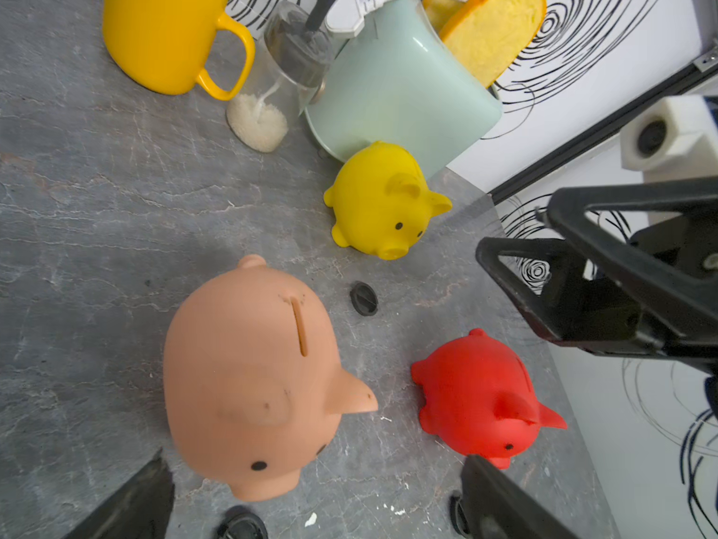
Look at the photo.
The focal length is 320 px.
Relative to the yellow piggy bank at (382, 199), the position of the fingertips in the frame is lower.
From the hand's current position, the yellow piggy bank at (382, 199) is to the right.
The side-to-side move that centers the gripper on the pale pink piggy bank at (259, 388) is 1.0 inches to the left.
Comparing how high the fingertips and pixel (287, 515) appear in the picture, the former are higher.
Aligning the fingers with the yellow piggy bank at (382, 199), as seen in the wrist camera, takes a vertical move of 0.7 inches up.
